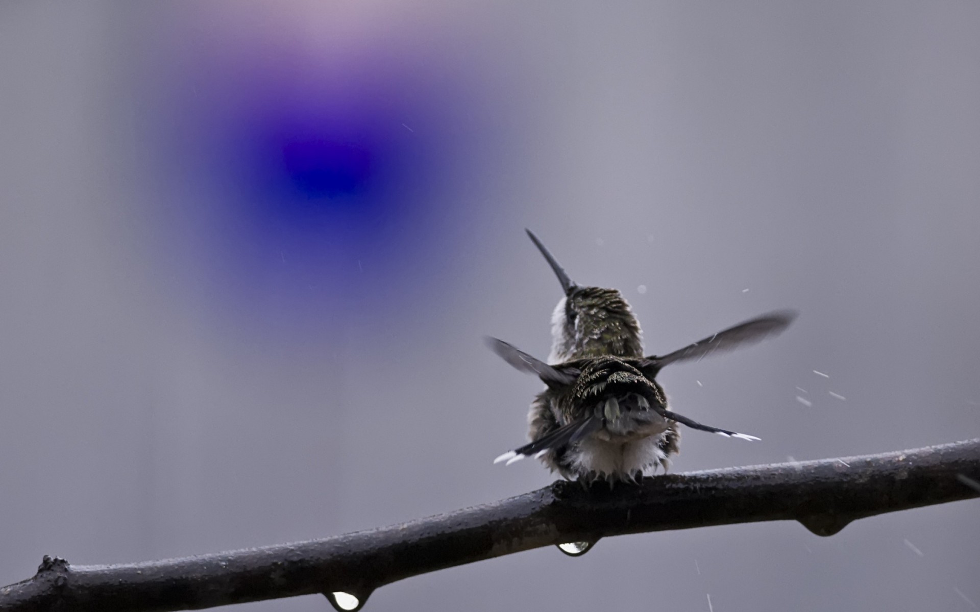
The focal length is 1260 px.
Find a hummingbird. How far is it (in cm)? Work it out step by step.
Position in the image: (611, 386)
Opposite edges: (496, 459), (793, 312)
Size in the image = √((793 − 496)² + (459 − 312)²) = 331 px
Physical size ≈ 7.6 cm
Distance = focal length × physical size / size in the image = 1260 × 7.6 / 331 = 28.9 cm
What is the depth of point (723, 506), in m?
0.255
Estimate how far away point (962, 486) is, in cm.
24.9
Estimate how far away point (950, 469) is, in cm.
25.0
